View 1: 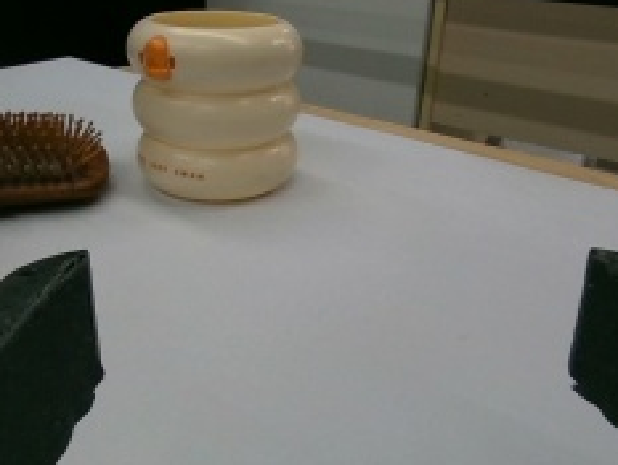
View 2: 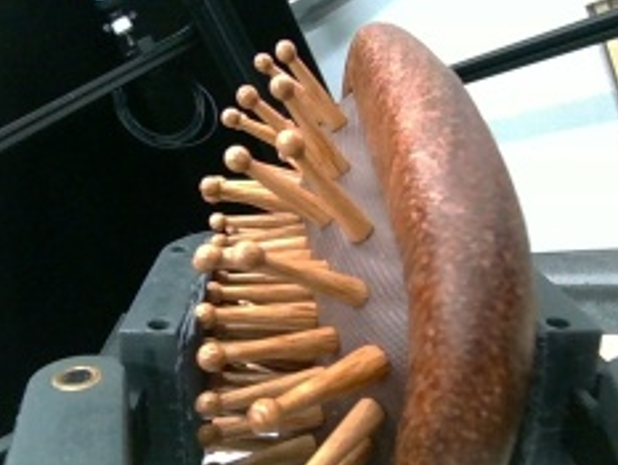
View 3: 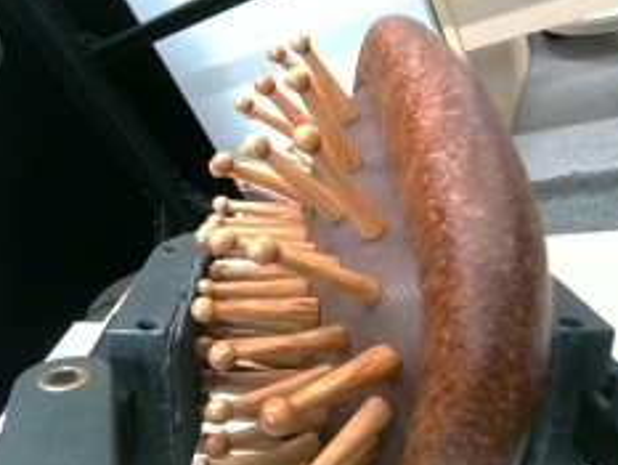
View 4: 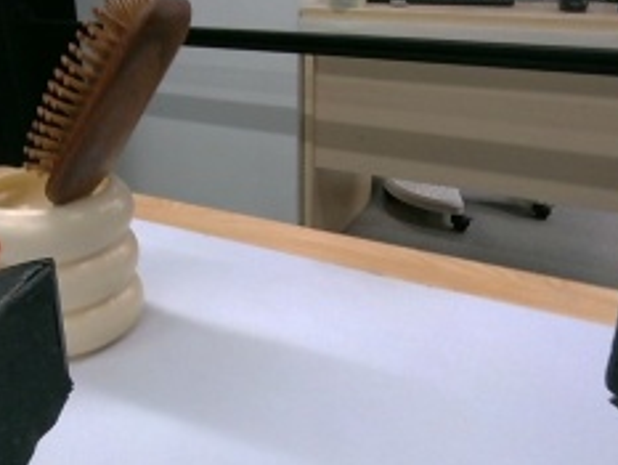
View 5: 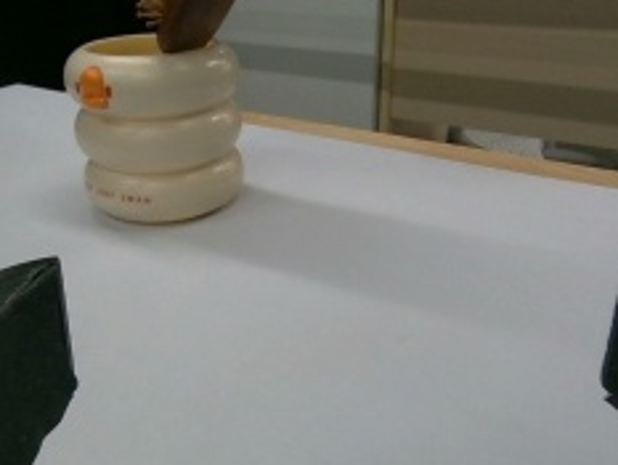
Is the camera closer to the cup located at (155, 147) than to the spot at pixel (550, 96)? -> Yes
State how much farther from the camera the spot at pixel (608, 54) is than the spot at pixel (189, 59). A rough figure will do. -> 95 centimetres
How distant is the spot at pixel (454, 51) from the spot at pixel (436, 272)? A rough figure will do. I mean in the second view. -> 144 centimetres
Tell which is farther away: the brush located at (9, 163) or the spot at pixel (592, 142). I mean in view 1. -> The spot at pixel (592, 142)
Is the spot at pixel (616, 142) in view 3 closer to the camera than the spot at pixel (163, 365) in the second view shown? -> No
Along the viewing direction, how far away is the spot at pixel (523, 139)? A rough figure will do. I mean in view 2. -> 143 centimetres
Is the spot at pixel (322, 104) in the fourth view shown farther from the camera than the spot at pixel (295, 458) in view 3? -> Yes
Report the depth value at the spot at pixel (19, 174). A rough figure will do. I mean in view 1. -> 32 centimetres
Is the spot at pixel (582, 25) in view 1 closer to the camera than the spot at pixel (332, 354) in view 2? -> No
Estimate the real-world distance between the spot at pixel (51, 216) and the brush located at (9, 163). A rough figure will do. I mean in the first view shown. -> 4 centimetres
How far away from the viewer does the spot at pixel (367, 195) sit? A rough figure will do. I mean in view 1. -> 37 centimetres
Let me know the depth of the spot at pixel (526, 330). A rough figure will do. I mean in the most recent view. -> 26 centimetres
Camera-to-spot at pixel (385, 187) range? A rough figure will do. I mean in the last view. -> 40 centimetres
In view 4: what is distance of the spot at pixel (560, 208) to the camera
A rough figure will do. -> 221 centimetres
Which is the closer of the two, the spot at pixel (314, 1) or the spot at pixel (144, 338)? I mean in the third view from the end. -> The spot at pixel (144, 338)
